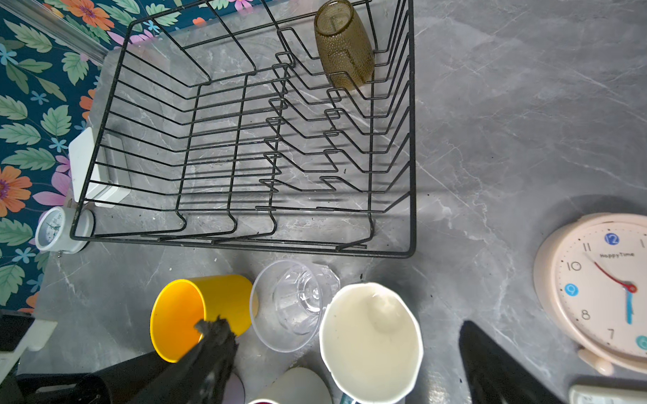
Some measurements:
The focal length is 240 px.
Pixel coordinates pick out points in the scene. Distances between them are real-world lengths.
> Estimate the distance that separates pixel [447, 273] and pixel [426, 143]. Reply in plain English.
The segment joining pixel [447, 273] and pixel [426, 143] has a length of 0.159 m.
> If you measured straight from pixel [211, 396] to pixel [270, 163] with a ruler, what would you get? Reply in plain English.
Straight-line distance, pixel [211, 396] to pixel [270, 163]: 0.335 m.
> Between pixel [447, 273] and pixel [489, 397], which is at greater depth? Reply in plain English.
Measured from the camera, the farther of pixel [447, 273] and pixel [489, 397] is pixel [447, 273].
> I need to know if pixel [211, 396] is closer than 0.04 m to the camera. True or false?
false
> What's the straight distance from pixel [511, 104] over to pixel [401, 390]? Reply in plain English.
Taking depth into account, pixel [511, 104] and pixel [401, 390] are 0.321 m apart.
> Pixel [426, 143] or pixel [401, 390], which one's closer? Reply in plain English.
Depth-wise, of pixel [401, 390] and pixel [426, 143], the nearer is pixel [401, 390].
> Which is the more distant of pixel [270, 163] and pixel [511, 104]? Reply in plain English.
Out of pixel [270, 163] and pixel [511, 104], the one further from the camera is pixel [270, 163].
